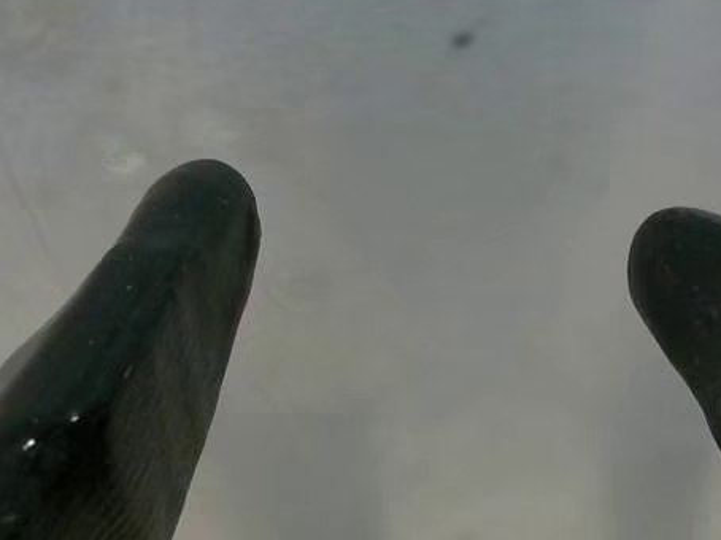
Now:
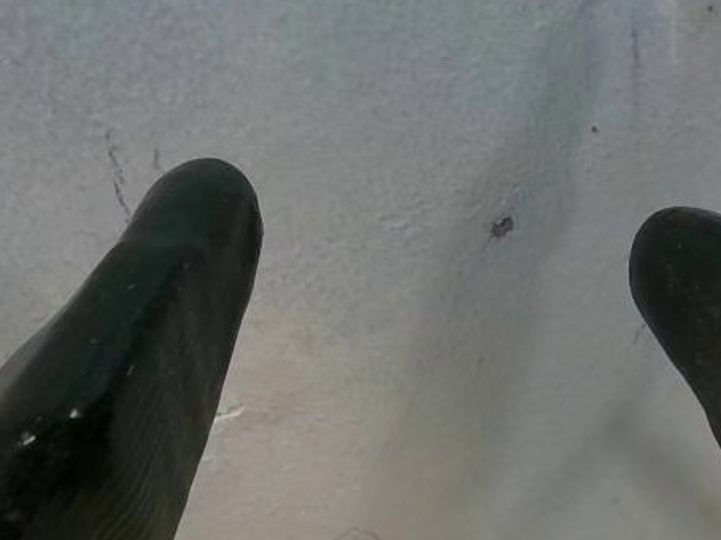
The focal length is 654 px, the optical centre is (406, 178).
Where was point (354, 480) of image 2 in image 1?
[321, 227]
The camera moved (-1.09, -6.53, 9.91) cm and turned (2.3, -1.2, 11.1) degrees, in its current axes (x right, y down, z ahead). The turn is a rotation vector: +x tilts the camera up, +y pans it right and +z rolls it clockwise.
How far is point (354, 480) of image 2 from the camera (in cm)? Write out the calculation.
Match in image 1: (321, 227)
Lens distortion: small
With the camera's turn undone = (321, 227) rotated by (-2.3, 1.2, -11.1) degrees = (348, 267)
Parallax in y = 267 - 480 = -213 px
Pixels from centre = 267 - 178 = 89 px
Depth = (focal length * move down - pixels from centre * move ahead) / parallax = (654 * (-6.53) - 89 * 9.91) / (-213) = (-4270.62 - 881.99) / (-213) = -5152.61 / (-213) = 24.2 cm
